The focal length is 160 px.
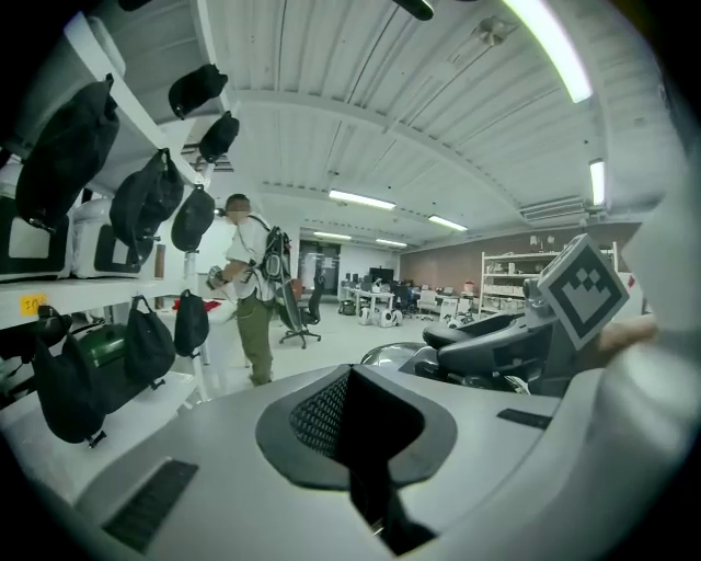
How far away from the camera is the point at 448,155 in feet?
5.433

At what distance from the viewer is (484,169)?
1821 millimetres

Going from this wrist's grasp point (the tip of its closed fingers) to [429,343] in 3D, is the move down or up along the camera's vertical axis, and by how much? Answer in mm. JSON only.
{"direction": "down", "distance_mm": 23}

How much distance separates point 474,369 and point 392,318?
12.784 feet

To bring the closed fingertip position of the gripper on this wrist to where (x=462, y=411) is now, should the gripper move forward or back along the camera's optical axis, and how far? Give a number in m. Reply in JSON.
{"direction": "back", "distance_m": 0.063}

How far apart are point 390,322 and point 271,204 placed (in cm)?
402.4

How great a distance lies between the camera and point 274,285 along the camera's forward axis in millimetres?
1217

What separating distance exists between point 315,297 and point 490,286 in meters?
4.025

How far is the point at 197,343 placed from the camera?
48.9 cm

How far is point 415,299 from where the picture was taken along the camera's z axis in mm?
4930

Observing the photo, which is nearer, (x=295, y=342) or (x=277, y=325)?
(x=295, y=342)

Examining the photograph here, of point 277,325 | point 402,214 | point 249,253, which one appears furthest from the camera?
point 402,214

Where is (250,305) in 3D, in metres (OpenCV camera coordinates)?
(-0.728, 0.177, 1.128)

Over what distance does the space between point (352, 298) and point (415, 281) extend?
227.1 centimetres

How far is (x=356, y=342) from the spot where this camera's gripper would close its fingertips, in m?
2.826

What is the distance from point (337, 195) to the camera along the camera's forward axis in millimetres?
2596

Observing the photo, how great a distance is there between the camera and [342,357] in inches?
85.01

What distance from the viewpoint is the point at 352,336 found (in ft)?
9.785

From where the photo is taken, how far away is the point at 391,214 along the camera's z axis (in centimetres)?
394.2

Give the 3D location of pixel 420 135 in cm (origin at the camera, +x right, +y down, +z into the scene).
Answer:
(85.8, -174.3, 149.8)

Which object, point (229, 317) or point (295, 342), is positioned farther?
point (295, 342)

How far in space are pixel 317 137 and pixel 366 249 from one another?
143.06 inches

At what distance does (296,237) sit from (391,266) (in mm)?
3169

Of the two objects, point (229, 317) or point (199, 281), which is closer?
point (229, 317)

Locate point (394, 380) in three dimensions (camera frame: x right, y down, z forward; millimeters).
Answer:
(25, 53, 80)

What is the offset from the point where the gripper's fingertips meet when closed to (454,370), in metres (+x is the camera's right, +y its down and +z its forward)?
(0.104, 0.042, 0.036)

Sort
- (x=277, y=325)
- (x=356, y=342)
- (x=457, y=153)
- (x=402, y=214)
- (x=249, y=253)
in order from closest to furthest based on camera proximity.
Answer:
(x=249, y=253) < (x=457, y=153) < (x=356, y=342) < (x=277, y=325) < (x=402, y=214)
